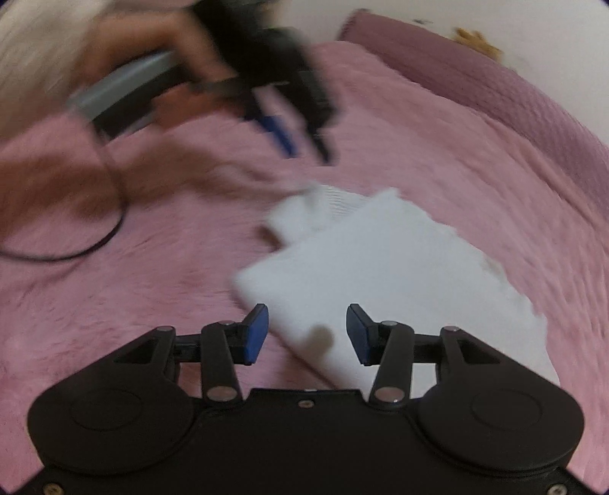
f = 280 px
Say whether pixel (530, 203) is located less than 46 centimeters from the camera that shot this.
Options: Yes | No
No
Give the depth of pixel (194, 348) relative to the camera.
Options: 5 centimeters | 15 centimeters | 26 centimeters | 9 centimeters
9 centimeters
Depth reading at pixel (490, 318)?
Options: 28 centimeters | 19 centimeters
28 centimeters
how far past pixel (174, 208) is pixel (514, 142), depth-wise
Options: 127 centimeters | 32 centimeters | 16 centimeters | 64 centimeters
64 centimeters
Which is closest to the camera between pixel (294, 108) and pixel (196, 26)?
Options: pixel (294, 108) | pixel (196, 26)
pixel (196, 26)
distance pixel (194, 348) and pixel (530, 203)
Options: 46 centimeters | 100 centimeters | 10 centimeters | 21 centimeters
100 centimeters
How far apart, point to point, are pixel (490, 318) and pixel (196, 26)?
Options: 21 centimeters | 149 centimeters | 77 centimeters | 40 centimeters
40 centimeters
How long would a straight line from pixel (514, 142) to pixel (174, 208) be?
Options: 214 centimeters | 73 centimeters | 125 centimeters | 43 centimeters
125 centimeters
